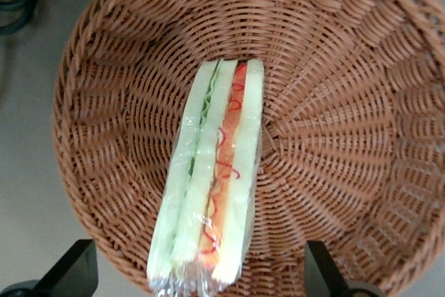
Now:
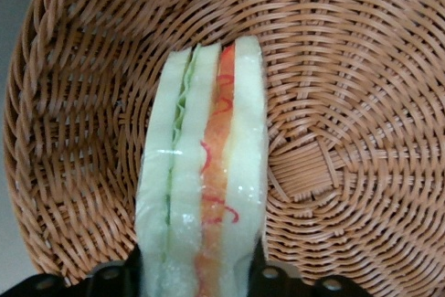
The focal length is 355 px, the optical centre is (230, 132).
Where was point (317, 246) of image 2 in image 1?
[270, 193]
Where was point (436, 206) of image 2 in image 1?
[345, 155]
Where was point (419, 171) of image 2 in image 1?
[330, 132]
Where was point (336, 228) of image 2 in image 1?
[281, 178]
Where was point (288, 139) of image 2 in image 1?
hidden
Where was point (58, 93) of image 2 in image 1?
[83, 105]
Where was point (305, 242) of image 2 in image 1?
[262, 192]
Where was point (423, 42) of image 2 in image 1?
[318, 45]
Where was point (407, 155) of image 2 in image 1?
[319, 122]
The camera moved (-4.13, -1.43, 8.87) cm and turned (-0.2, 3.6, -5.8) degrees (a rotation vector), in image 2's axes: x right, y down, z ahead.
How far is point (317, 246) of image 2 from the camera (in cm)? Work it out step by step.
Match in image 1: (270, 193)
Lens distortion: small
Without the rotation = (270, 193) rotated by (0.2, -3.6, 5.8) degrees = (241, 194)
Disparity in x = 241 - 317 = -76 px
Pixels from centre = 241 - 230 = 11 px
Depth = (focal length × move right - pixels from centre × move ahead) / disparity = (355 × (-4.13) - 11 × 8.87) / (-76) = (-1466.15 - 97.57) / (-76) = -1563.72 / (-76) = 20.6 cm
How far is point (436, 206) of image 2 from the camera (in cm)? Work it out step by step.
Match in image 1: (345, 155)
Lens distortion: small
Without the rotation = (345, 155) rotated by (0.2, -3.6, 5.8) degrees = (318, 164)
Disparity in x = 318 - 436 = -118 px
Pixels from centre = 318 - 230 = 88 px
Depth = (focal length × move right - pixels from centre × move ahead) / disparity = (355 × (-4.13) - 88 × 8.87) / (-118) = (-1466.15 - 780.56) / (-118) = -2246.71 / (-118) = 19.0 cm
